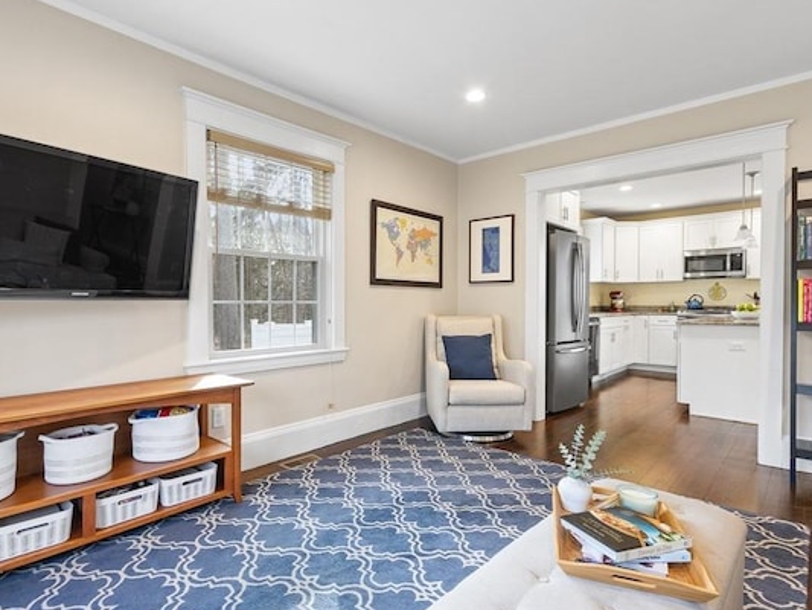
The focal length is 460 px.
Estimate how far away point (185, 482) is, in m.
2.410
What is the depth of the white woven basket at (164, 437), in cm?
234.8
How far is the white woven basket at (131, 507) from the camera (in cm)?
217.8
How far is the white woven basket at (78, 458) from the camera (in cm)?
206.1
